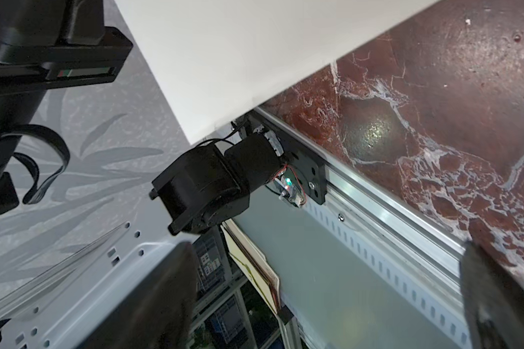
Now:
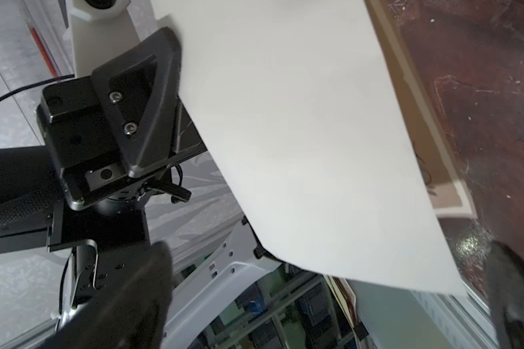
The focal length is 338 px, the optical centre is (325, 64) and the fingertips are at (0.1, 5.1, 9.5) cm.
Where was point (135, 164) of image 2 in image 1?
[10, 26]
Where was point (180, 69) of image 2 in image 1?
out of view
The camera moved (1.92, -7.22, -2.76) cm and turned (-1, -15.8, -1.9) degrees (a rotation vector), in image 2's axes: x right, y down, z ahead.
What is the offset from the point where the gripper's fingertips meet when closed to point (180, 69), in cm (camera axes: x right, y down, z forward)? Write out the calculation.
Same point in image 1: out of view, so can't triangulate
Estimated depth: about 18.2 cm
Right of the camera = (x - centre x) * depth / focal length = (180 - 325) * 18.2 / 338 = -7.8 cm
Down from the camera = (y - centre y) * depth / focal length = (69 - 64) * 18.2 / 338 = 0.3 cm
Offset = (right, down, depth) - fingertips = (-7.8, 0.3, 18.2) - (0.1, 5.1, 9.5) = (-7.9, -4.8, 8.7) cm
Between the fingers? no
